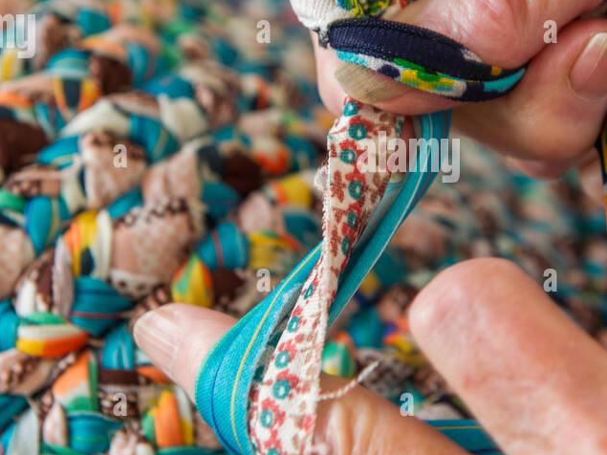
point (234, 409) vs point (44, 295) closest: point (234, 409)
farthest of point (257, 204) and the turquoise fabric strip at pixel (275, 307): point (257, 204)
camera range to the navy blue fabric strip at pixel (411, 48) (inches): 10
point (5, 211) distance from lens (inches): 12
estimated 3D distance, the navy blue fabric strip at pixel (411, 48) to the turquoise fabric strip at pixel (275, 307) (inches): 2
